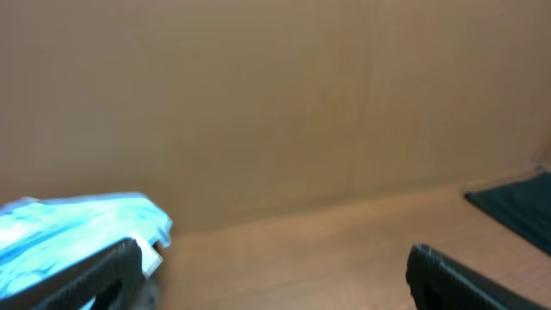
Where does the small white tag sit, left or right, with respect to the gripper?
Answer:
left
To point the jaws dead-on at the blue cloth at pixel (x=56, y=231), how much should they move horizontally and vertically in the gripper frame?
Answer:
0.265 m left, 0.157 m down
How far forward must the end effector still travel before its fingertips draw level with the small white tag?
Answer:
around 0.179 m
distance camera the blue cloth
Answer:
around 0.334 m
